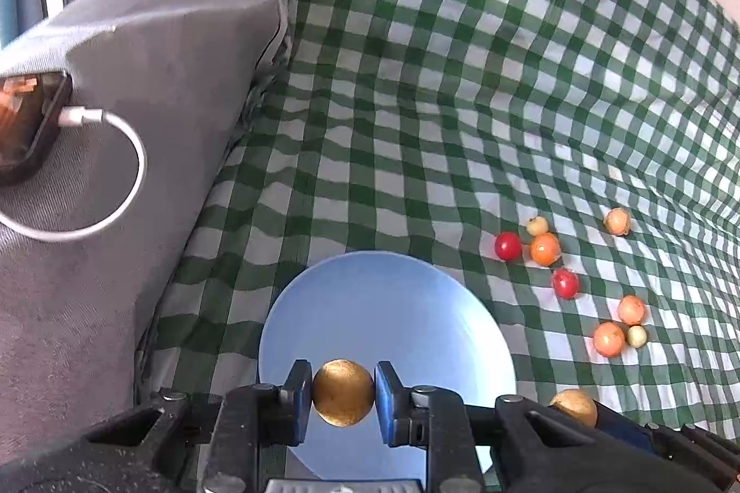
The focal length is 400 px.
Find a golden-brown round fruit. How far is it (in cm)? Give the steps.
Position in the image: (343, 393)
Endpoints: (343, 359), (343, 427)
Span in the image = 427 - 359 = 68 px
Real span: about 2.4 cm
Depth = focal length * real span / span in the image = 400 * 2.4 / 68 = 14.1 cm
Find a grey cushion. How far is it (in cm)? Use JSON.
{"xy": [87, 184], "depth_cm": 15.6}
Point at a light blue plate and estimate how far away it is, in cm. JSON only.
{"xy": [383, 302], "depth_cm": 31.0}
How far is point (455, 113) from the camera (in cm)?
51.0
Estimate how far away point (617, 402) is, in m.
0.315
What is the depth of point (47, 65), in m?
0.154
